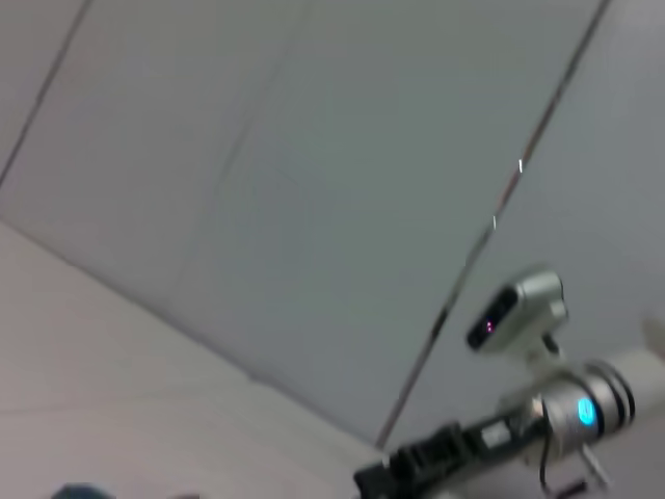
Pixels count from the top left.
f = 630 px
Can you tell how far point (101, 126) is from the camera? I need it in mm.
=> about 1016 mm
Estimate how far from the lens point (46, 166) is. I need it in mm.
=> about 1048 mm
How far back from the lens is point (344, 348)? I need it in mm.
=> about 829 mm
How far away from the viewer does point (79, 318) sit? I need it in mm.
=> about 774 mm
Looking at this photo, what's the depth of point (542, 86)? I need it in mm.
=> about 773 mm
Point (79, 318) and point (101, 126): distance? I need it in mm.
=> about 376 mm
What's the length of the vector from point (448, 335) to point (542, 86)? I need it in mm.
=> about 323 mm
